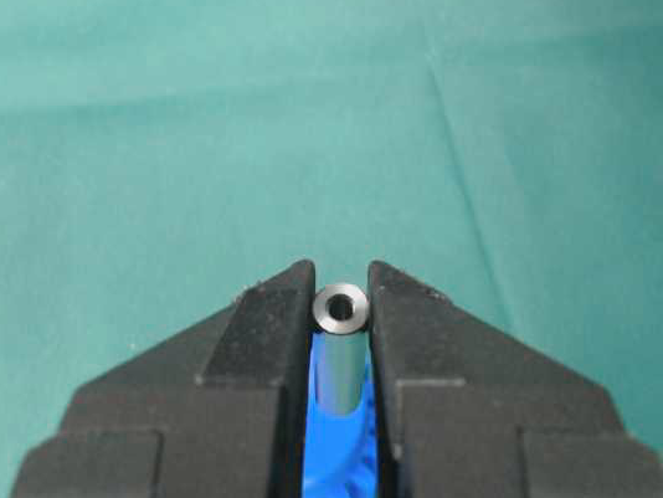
Ranking the point at (13, 112) and the shaft at (342, 349) by depth, the farther comes out as the point at (13, 112).
The distance between the lens and the point at (122, 324) is 29 centimetres.
In this image, the depth of the point at (1, 328) is roughly 29 centimetres.
The point at (484, 461) appears at a camera distance of 8 centimetres.
The z-distance from the camera to the point at (615, 39) is 36 centimetres.
The range from the camera to the point at (83, 164) is 33 centimetres.
The direct distance between the shaft at (342, 349) and the point at (484, 461) works out to 6 centimetres.
